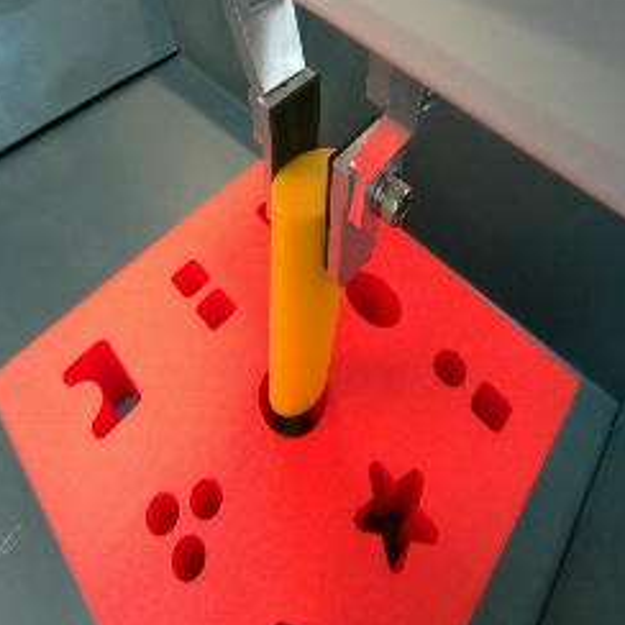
**Question:** Give me the range from the camera to point (119, 219).
[1] 69.1 centimetres
[2] 144.5 centimetres
[3] 33.1 centimetres
[4] 302.1 centimetres
**Answer:** 3

**Question:** Please compute the straight-line distance between point (119, 219) and point (142, 441).
[1] 19.0 centimetres
[2] 4.0 centimetres
[3] 8.7 centimetres
**Answer:** 1

**Question:** how far between point (551, 413) and point (493, 324)
[1] 2.9 centimetres
[2] 4.7 centimetres
**Answer:** 2

